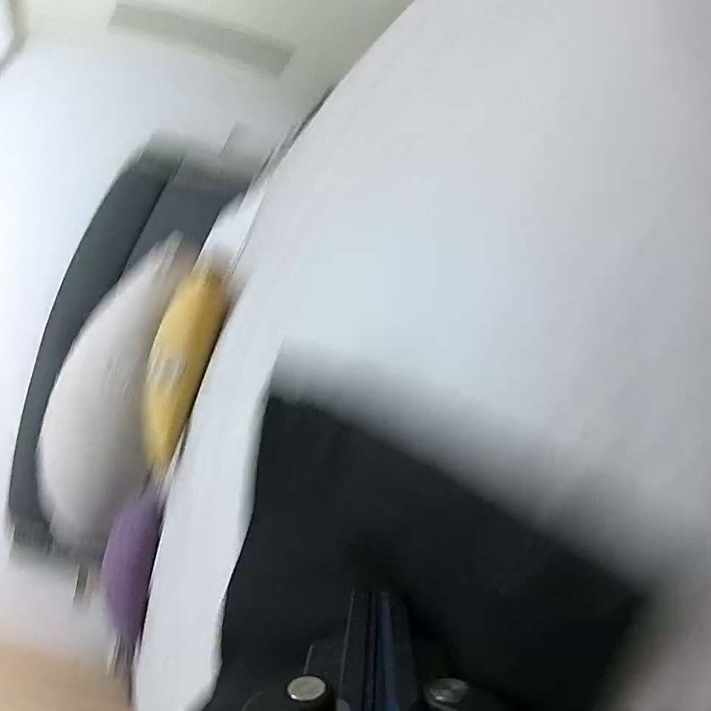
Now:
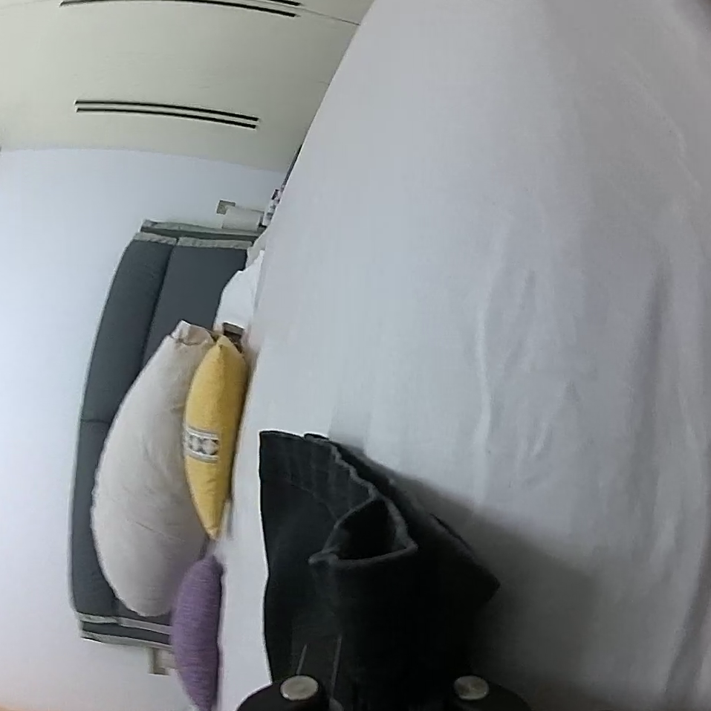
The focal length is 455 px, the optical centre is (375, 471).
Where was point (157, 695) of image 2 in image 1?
[81, 614]
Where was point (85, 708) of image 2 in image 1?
[9, 618]
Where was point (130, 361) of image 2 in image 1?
[106, 283]
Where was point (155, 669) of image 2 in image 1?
[81, 588]
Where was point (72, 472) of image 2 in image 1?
[30, 388]
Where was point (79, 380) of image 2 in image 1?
[50, 301]
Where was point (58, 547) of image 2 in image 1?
[5, 459]
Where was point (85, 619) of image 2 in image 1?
[21, 531]
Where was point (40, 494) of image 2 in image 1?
out of view
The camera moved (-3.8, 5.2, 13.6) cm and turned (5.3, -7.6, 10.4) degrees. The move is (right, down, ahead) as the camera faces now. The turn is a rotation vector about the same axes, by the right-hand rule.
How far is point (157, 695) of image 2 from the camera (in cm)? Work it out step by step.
Same point in image 1: (81, 614)
Lens distortion: too large to triangulate
Depth by eye ≈ 201.7 cm
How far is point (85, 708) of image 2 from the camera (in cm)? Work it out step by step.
Same point in image 1: (9, 618)
Lens distortion: too large to triangulate
Depth by eye ≈ 183.9 cm
